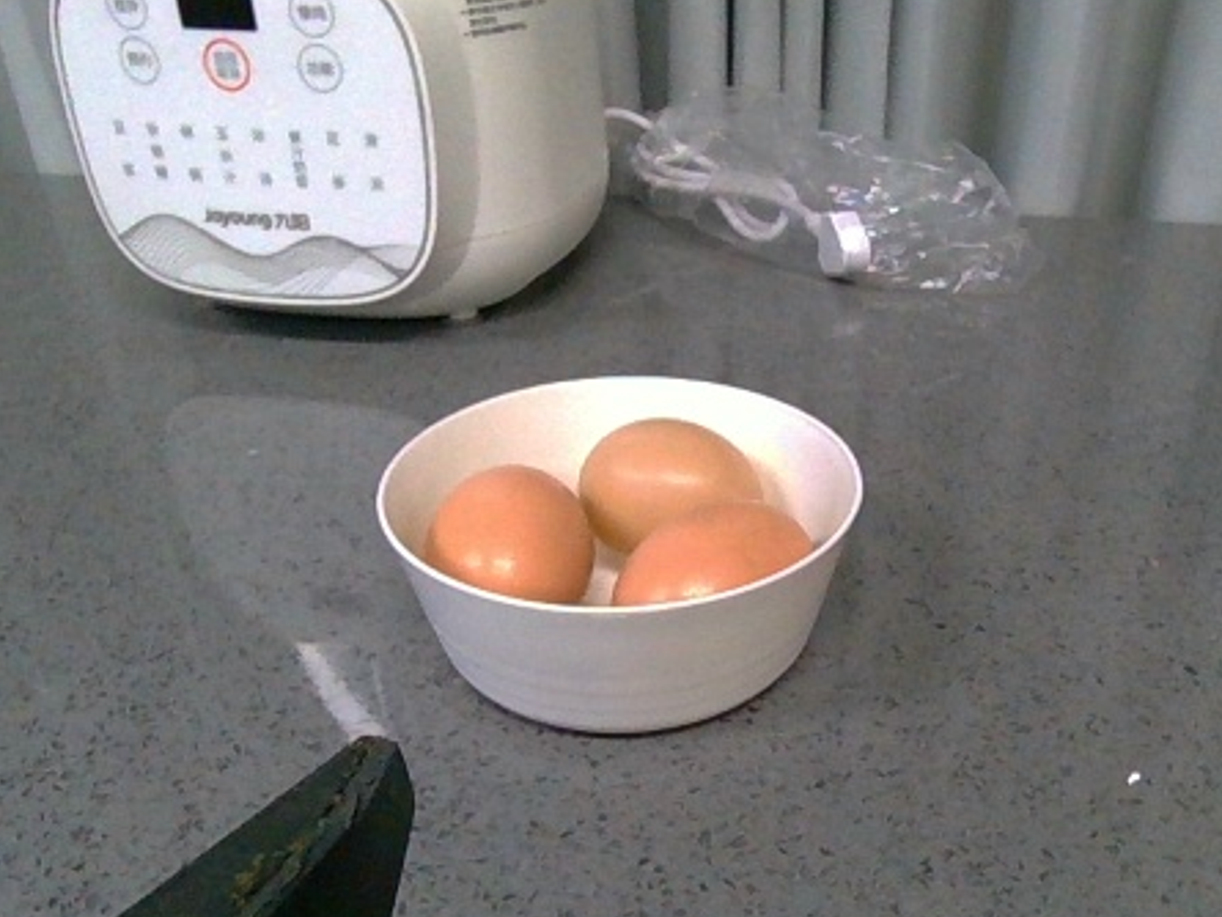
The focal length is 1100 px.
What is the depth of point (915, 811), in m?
0.24
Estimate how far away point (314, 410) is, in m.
0.41
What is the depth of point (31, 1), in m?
0.66
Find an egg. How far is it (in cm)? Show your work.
Pixel: (509, 534)
Edges: (437, 508), (593, 552)
Apparent size = √((593 − 437)² + (552 − 508)²) = 162 px
Real size ≈ 4.0 cm
Depth = focal length × real size ÷ apparent size = 1100 × 4.0 ÷ 162 = 27.2 cm
